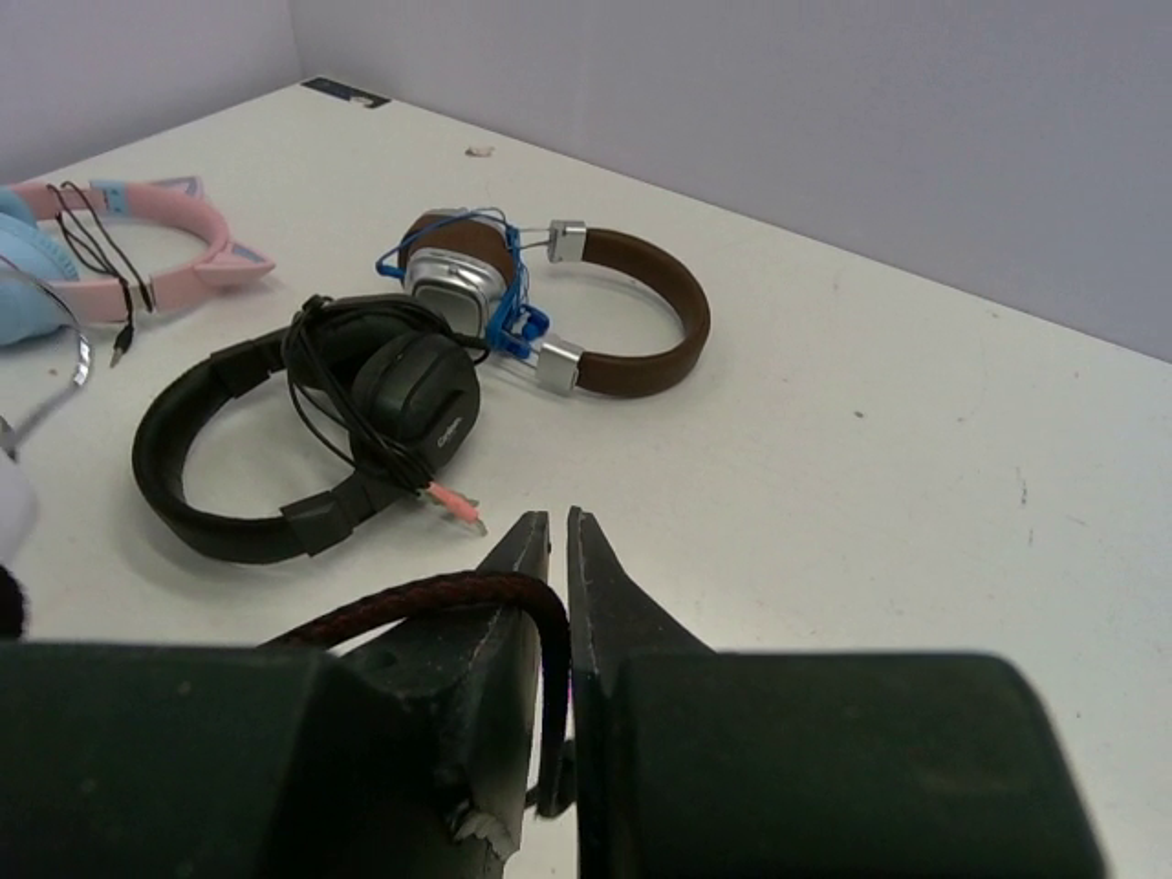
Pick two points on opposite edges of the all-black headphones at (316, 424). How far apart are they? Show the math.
Real size ≈ 18.0 cm
Edges: (131, 461), (478, 393)
Apparent size = sqrt((478 - 131)^2 + (461 - 393)^2) = 354 px
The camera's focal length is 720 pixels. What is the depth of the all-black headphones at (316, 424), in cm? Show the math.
Depth = focal length * real size / apparent size = 720 * 18.0 / 354 = 36.6 cm
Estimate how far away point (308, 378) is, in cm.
41.2
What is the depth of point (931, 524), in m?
0.425
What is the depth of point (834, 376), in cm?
51.7
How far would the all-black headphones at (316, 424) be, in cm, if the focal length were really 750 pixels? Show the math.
Depth = focal length * real size / apparent size = 750 * 18.0 / 354 = 38.1 cm
